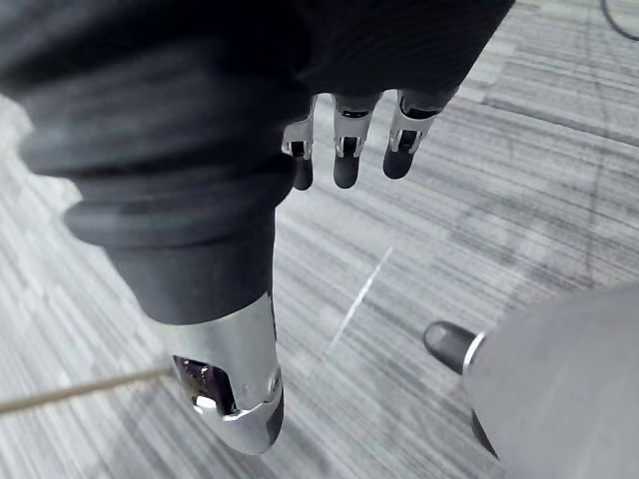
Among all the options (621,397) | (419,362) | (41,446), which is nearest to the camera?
(621,397)

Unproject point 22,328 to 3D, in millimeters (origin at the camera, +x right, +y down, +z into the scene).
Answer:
(-1081, 292, 1110)

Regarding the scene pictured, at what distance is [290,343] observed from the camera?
0.650 m

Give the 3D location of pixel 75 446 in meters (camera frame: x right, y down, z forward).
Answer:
(-0.700, 0.581, 0.878)

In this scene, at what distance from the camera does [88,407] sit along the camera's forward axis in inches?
34.65

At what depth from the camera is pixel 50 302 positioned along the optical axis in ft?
3.462

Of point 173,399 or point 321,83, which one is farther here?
point 173,399

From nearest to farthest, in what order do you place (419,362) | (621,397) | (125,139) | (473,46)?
(125,139) → (473,46) → (621,397) → (419,362)

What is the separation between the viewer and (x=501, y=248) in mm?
523

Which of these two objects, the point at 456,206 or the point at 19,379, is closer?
the point at 456,206

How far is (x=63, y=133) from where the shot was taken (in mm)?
43

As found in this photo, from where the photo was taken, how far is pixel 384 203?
62.6 cm

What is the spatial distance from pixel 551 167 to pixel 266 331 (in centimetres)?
63.5

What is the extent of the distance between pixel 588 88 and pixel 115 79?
732mm

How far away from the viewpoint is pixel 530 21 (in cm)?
55.9

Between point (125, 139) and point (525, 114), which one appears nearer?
point (125, 139)

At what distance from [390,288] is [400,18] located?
22.30 inches

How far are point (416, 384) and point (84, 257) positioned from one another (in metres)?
1.089

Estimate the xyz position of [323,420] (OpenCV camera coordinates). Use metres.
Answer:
(0.025, 0.333, 0.590)

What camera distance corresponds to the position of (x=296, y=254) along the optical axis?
687 mm

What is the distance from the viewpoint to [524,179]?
20.77 inches

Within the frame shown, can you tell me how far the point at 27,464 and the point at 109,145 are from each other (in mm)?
1500

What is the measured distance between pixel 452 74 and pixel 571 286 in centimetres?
56.1
